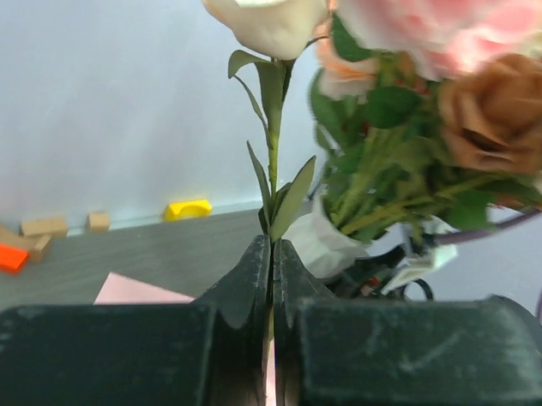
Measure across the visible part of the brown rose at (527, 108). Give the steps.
Actual size ~ 4.6 cm
Edges: (527, 57), (527, 172)
Size in the image = 172 - 57 = 115 px
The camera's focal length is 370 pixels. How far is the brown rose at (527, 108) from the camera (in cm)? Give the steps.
Depth = focal length * actual size / size in the image = 370 * 4.6 / 115 = 14.8 cm
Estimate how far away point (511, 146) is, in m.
0.146
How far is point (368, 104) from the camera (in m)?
0.204
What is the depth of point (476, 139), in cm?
15.1
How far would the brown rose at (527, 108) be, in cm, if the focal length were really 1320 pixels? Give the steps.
Depth = focal length * actual size / size in the image = 1320 * 4.6 / 115 = 52.8 cm
